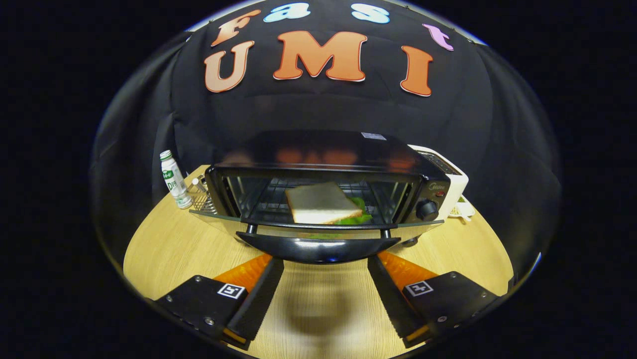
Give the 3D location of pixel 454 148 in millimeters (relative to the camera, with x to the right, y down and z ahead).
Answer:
(659, -215, 605)

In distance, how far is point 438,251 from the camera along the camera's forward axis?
0.238 m

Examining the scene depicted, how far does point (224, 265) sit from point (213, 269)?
2.4 centimetres

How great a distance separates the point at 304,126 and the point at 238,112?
310 millimetres

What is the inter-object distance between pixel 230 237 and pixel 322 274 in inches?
7.30

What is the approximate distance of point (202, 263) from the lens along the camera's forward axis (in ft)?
0.642

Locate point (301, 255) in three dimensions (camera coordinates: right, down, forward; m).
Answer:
(-0.014, 0.053, 0.099)

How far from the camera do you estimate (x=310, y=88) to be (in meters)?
0.507

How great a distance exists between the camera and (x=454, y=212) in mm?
336

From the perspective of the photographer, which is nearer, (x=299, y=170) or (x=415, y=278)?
(x=415, y=278)

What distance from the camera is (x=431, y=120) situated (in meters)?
0.546

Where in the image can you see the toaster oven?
[329, 170]

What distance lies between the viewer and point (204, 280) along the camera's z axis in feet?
0.207

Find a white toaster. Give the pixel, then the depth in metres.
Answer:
(457, 187), 0.269 metres

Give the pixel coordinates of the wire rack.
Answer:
(268, 199)

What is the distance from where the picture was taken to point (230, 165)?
0.569 feet

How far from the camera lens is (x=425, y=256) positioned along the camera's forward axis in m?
0.233

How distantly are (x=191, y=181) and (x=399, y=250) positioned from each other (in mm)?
665

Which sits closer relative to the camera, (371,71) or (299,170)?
(299,170)

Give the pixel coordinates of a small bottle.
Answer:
(174, 181)

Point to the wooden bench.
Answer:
(163, 249)

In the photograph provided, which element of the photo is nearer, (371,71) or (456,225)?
(456,225)

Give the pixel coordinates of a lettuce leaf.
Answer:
[358, 215]
